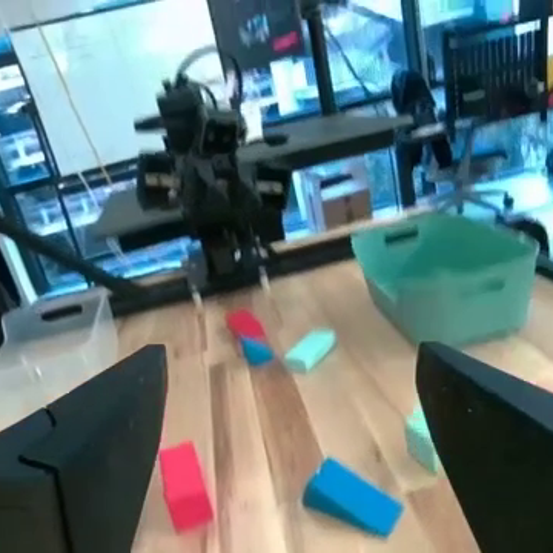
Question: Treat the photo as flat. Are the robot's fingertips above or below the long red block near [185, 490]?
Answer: above

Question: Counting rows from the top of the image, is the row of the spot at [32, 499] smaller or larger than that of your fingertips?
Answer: larger

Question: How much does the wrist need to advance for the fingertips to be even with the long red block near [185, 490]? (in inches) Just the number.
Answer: 7

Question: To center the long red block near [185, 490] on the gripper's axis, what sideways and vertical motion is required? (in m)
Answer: 0.06 left / 0.21 down

